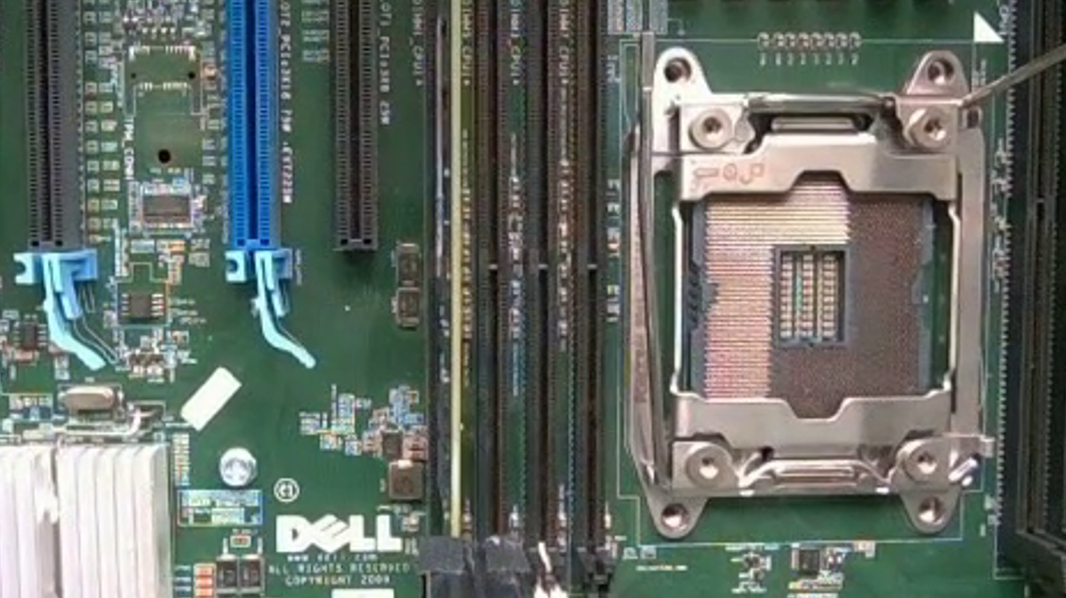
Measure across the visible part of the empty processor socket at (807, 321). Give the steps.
True size ~ 8.4 cm
Opposite edges: (805, 94), (809, 492)
Size in pixels = sqrt((809 - 805)**2 + (492 - 94)**2) = 398 px
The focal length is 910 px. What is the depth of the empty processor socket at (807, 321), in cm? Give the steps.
Distance from the camera = focal length * true size / size in pixels = 910 * 8.4 / 398 = 19.2 cm
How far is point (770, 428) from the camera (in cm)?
19.0
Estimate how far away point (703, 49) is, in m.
0.191
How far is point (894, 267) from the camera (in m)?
0.192
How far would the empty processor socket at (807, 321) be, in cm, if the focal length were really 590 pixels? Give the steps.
Distance from the camera = focal length * true size / size in pixels = 590 * 8.4 / 398 = 12.5 cm
